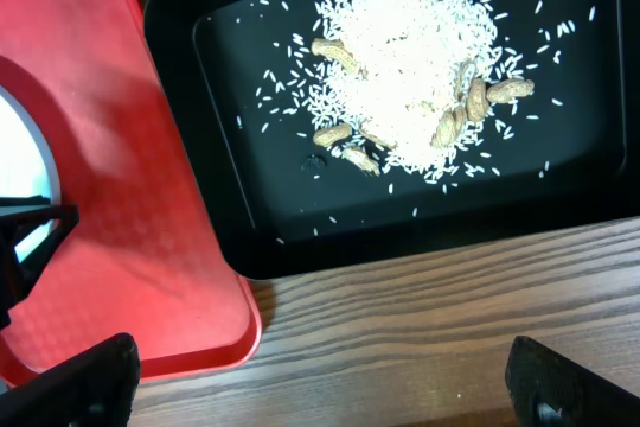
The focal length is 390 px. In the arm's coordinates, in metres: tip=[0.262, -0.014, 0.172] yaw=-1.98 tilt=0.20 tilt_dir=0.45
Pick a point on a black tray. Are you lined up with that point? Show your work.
Black tray: pixel (614, 140)
Going straight down, the gripper lands at: (363, 187)
Offset right in the picture ≈ 0.150 m
Offset up in the picture ≈ 0.037 m
Picture right, in the arm's axes = (cos(yaw), sin(yaw)) = (cos(-1.98), sin(-1.98)) = (-0.398, -0.917)
Picture up, in the arm's axes = (-sin(yaw), cos(yaw)) = (0.917, -0.398)
Move = offset right × picture right + offset up × picture up = 0.150 × (-0.398, -0.917) + 0.037 × (0.917, -0.398) = (-0.026, -0.152) m
Goal = tip + move = (0.262, -0.014) + (-0.026, -0.152) = (0.236, -0.166) m
Distance to move = √((-0.026)² + (-0.152)²) = 0.154 m
Lined up (within 0.02 m)? 0.154 ≥ 0.02, so no
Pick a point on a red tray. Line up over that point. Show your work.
Red tray: pixel (140, 279)
Going straight down, the gripper lands at: (363, 187)
Offset right in the picture ≈ -0.183 m
Offset up in the picture ≈ -0.089 m
Picture right, in the arm's axes = (cos(yaw), sin(yaw)) = (cos(-1.98), sin(-1.98)) = (-0.398, -0.917)
Picture up, in the arm's axes = (-sin(yaw), cos(yaw)) = (0.917, -0.398)
Move = offset right × picture right + offset up × picture up = -0.183 × (-0.398, -0.917) + (-0.089) × (0.917, -0.398) = (-0.009, 0.203) m
Goal = tip + move = (0.262, -0.014) + (-0.009, 0.203) = (0.253, 0.189) m
Distance to move = √((-0.009)² + 0.203²) = 0.203 m
Lined up before the move (within 0.02 m)? 0.203 ≥ 0.02, so no
